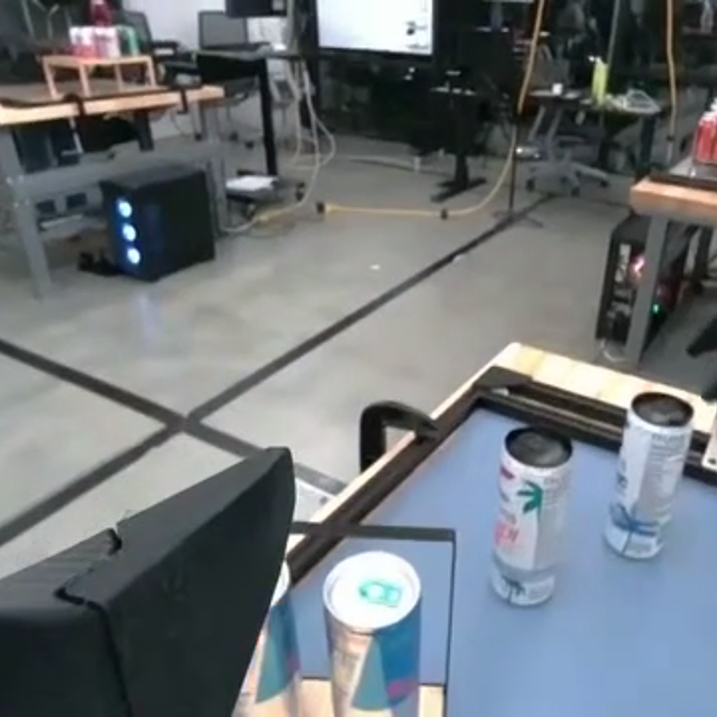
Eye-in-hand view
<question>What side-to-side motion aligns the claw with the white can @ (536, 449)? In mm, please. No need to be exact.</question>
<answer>55 to the right</answer>
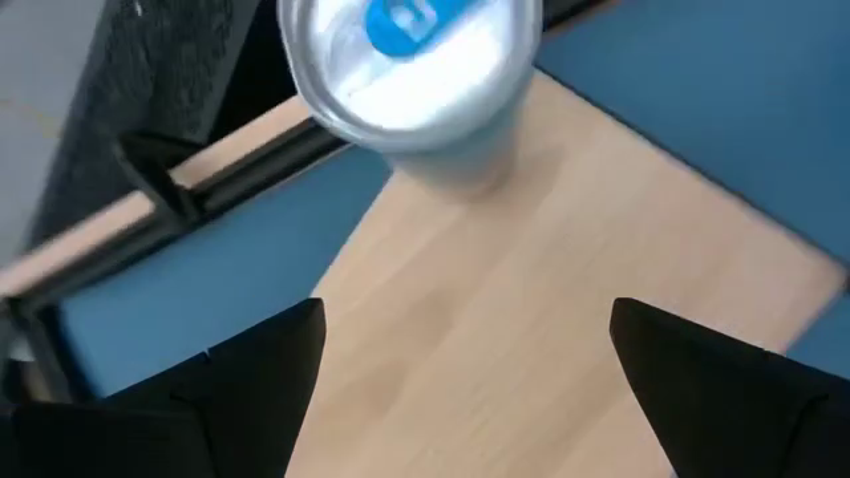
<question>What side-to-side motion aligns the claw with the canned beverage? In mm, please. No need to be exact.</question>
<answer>14 to the left</answer>
